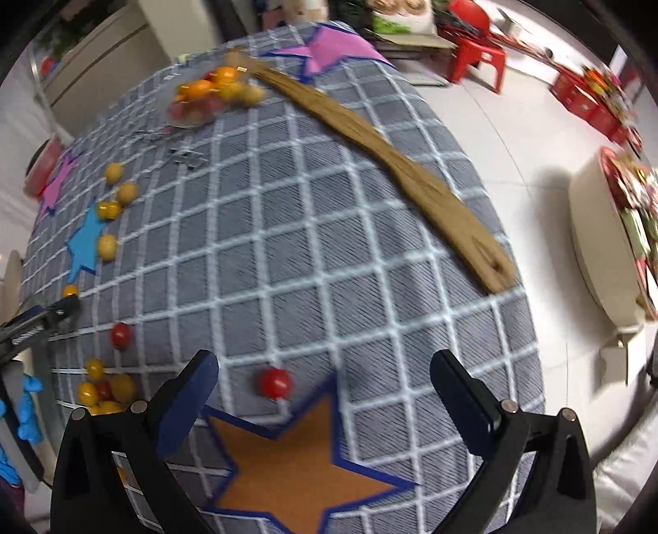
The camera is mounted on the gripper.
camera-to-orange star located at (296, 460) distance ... 13.7 cm
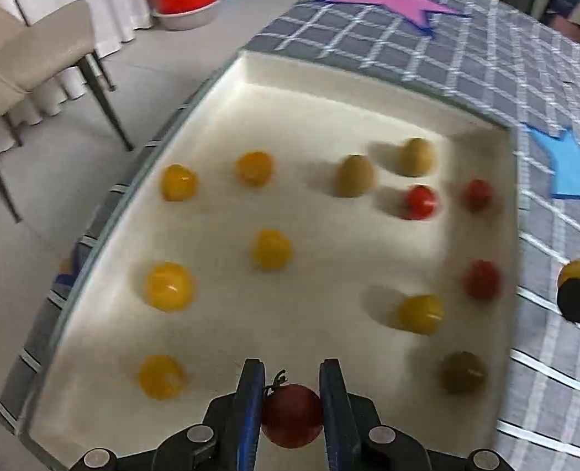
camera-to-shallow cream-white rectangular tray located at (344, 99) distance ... 24.5 cm
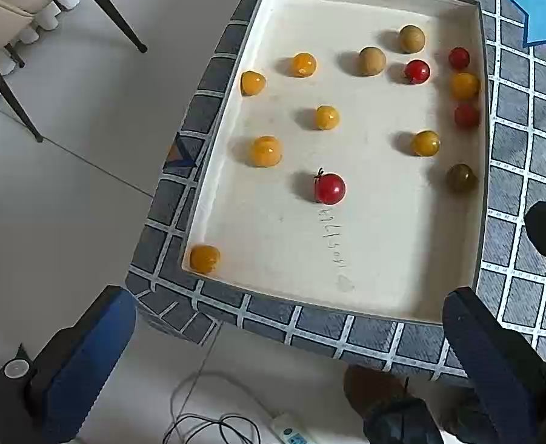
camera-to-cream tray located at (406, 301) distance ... 26.4 cm
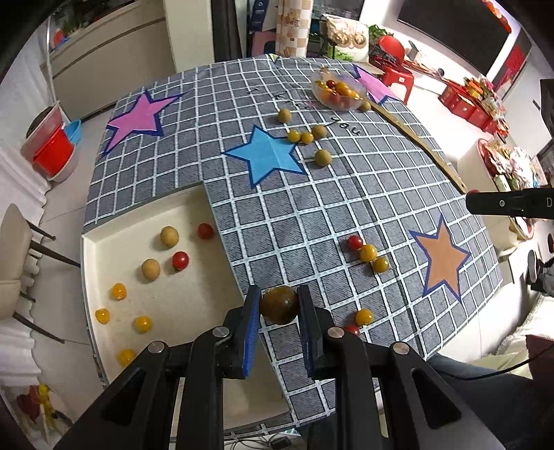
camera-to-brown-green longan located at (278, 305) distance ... 11.0 cm
